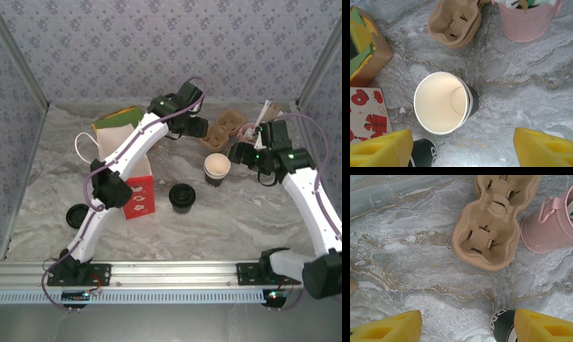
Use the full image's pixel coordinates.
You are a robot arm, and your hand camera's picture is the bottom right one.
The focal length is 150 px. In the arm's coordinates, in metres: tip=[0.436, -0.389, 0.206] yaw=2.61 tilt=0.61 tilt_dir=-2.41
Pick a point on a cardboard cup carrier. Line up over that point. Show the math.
Cardboard cup carrier: at (487, 230)
Where the gripper would land: (446, 295)
Error right in the picture: about 0.073 m
Error up in the picture: about 0.122 m
Picture right, in the arm's axes = (cos(yaw), sin(yaw)) = (cos(2.61), sin(2.61)) = (-0.862, 0.507)
Picture up, in the arm's axes = (-sin(yaw), cos(yaw)) = (-0.507, -0.862)
Move = error right * picture right + error up * picture up = 0.073 * (-0.862, 0.507) + 0.122 * (-0.507, -0.862) = (-0.125, -0.068) m
Target = tip + move = (0.436, -0.389) + (-0.125, -0.068) = (0.311, -0.457) m
Length of the move = sqrt((-0.125)^2 + (-0.068)^2) = 0.142 m
Lined up before the move (within 0.02 m)? 0.142 >= 0.02, so no
